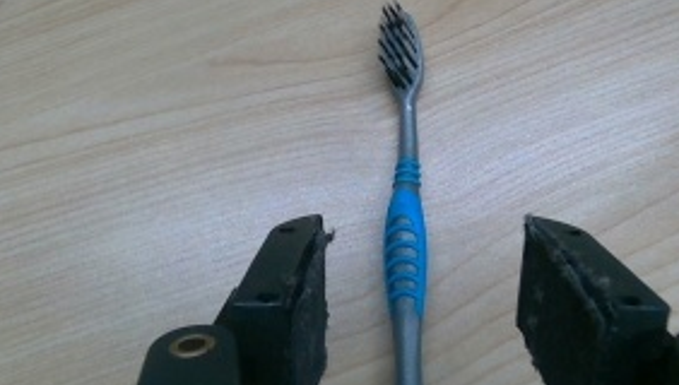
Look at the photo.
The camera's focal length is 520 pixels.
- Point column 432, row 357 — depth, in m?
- 0.149 meters
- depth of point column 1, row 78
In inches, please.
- 7.8 inches
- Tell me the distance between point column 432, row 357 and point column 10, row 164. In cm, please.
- 15.3 centimeters
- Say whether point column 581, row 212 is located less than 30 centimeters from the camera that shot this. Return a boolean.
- True
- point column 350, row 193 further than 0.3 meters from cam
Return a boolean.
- False
